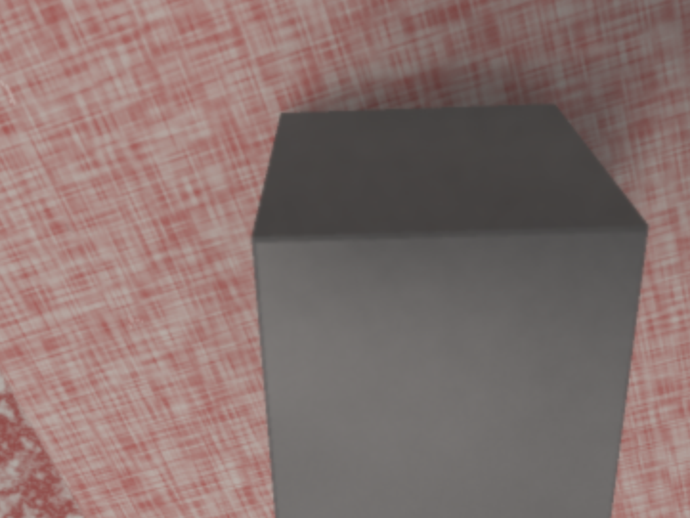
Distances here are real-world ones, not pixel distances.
The distance separating the spot at pixel (436,107) and the spot at pixel (474,320) is roughly 0.08 m.
The picture puts the box located at (442,348) at a depth of 0.17 m.
The spot at pixel (232,480) lies at roughly 0.28 m from the camera.
From where the picture was taken, the spot at pixel (436,107) is about 0.23 m away.
The range from the camera to the spot at pixel (21,302) is 0.26 m.
The range from the camera to the spot at pixel (631,497) is 0.28 m.
The camera sees the spot at pixel (603,385) at a depth of 0.17 m.
The Euclidean distance from the box located at (442,348) to the spot at pixel (232,480) measures 0.14 m.
